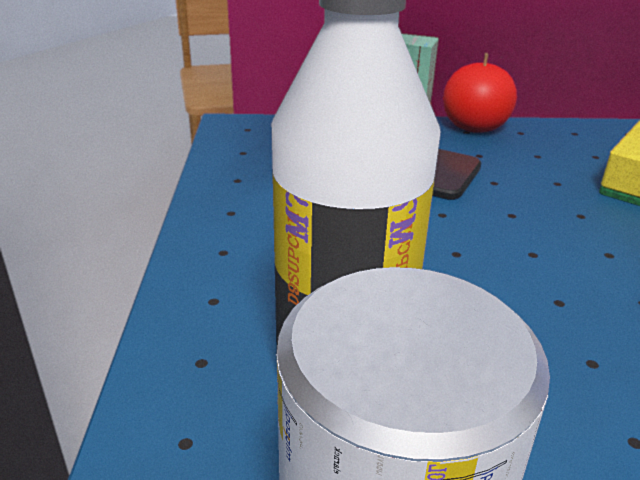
**Question:** the camera and the bottle at x=351, y=155 more than 500mm apart? (Y/N)
**Answer:** N.

**Question:** From the camera's point of view, is the surface at x=315, y=285 more than 500mm away? (Y/N)
**Answer:** N.

**Question:** In terms of distance from the camera, does the surface at x=509, y=91 exceed the surface at x=294, y=425? (Y/N)
**Answer:** Y.

